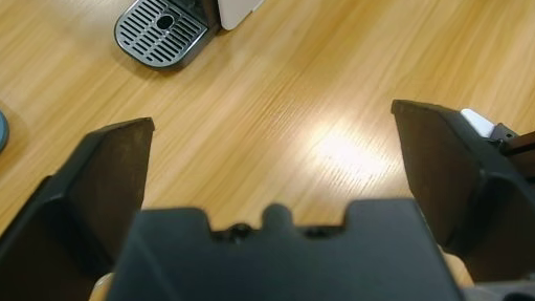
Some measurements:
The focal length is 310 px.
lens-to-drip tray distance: 0.338 m.
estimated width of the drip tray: 0.088 m.
